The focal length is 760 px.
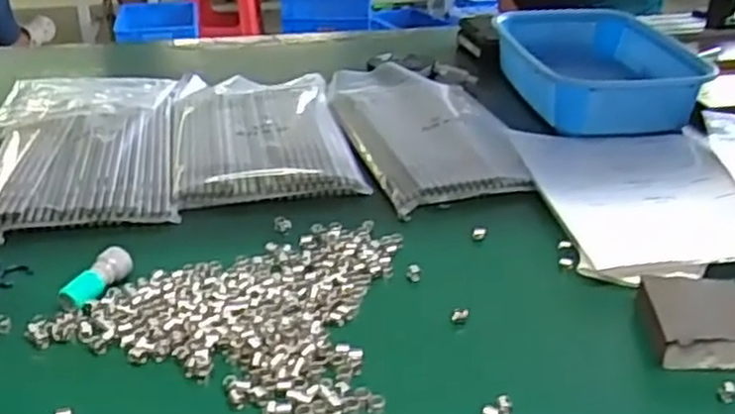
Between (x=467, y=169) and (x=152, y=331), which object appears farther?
(x=467, y=169)

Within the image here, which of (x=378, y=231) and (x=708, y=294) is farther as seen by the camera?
(x=378, y=231)

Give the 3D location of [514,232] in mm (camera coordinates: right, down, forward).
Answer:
(134, 23, 694)

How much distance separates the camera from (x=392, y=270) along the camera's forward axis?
2.032 feet

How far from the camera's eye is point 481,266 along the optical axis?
2.128ft

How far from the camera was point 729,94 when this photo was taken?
3.670 ft

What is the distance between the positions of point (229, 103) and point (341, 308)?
0.424m

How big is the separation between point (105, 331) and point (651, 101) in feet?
2.107

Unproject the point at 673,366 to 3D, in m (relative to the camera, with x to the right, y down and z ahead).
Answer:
(0.209, 0.109, 0.519)

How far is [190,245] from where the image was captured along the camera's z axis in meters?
0.648

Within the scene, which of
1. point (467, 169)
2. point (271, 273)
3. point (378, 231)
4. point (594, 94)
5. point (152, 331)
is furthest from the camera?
point (594, 94)

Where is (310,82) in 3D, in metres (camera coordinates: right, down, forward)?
(-0.075, -0.163, 0.998)

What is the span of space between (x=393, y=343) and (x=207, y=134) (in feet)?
1.278

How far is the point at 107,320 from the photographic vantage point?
1.797 ft

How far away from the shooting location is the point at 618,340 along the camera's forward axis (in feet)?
1.867

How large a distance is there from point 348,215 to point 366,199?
0.037 meters

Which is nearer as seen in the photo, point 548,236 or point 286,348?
point 286,348

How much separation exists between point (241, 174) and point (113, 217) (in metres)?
0.129

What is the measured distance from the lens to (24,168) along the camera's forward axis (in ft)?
2.434

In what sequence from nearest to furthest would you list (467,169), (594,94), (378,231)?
1. (378,231)
2. (467,169)
3. (594,94)

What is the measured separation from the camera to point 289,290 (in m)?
0.582

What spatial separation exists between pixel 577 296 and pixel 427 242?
136 mm

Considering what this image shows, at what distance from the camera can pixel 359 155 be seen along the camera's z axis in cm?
79.2
